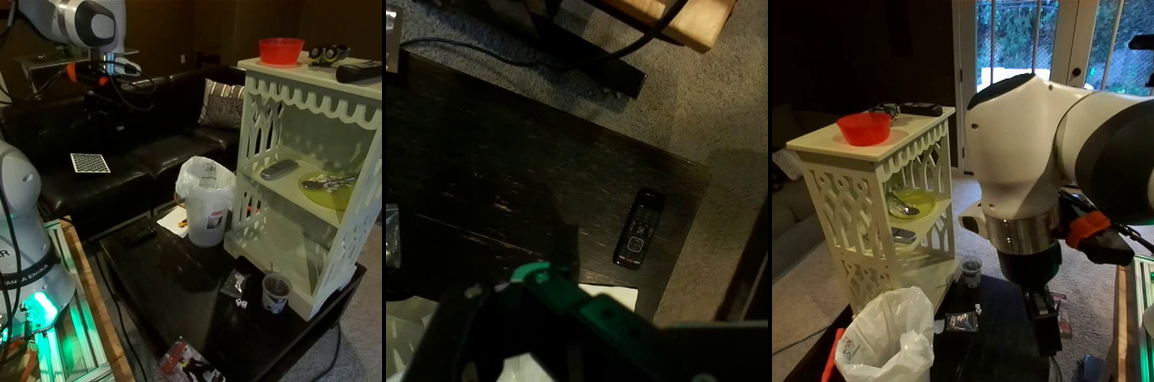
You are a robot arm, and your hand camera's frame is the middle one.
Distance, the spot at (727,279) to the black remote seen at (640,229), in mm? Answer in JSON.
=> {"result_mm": 572}
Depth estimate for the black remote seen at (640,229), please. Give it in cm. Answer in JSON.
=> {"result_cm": 74.2}
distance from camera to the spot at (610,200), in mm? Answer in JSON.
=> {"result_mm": 734}
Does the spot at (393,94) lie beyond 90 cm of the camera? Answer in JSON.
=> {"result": false}
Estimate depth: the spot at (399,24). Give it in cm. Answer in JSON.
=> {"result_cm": 67.9}
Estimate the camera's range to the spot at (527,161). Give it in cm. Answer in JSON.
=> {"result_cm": 72.5}
